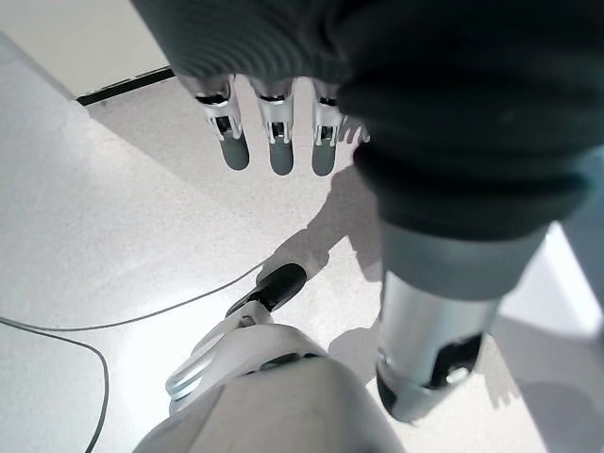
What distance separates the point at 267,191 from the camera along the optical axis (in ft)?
2.329

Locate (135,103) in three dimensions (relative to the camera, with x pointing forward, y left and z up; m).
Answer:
(0.695, 0.388, 0.343)

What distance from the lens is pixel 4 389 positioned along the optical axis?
613 millimetres

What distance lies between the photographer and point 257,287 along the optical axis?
64.7cm

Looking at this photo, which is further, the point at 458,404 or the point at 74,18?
the point at 458,404

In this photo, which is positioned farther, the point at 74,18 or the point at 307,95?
the point at 307,95

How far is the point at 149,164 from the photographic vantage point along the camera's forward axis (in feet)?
2.266

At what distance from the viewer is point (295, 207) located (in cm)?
71.3

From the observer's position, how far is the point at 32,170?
2.195ft

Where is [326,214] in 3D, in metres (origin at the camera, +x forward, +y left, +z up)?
(0.718, -0.070, 0.083)

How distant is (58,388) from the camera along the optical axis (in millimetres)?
624

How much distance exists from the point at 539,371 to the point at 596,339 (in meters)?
0.171

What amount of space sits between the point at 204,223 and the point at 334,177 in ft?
1.115

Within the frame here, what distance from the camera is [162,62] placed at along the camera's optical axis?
2.208 ft

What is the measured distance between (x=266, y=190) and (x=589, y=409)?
3.322ft

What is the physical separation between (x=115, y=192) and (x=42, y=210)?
16.2 cm

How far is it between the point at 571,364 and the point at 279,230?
823mm

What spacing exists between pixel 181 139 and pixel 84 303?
43.8 cm

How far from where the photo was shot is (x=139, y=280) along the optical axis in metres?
0.667

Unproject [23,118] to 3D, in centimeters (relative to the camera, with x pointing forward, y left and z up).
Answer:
(67.3, 63.8, 29.9)
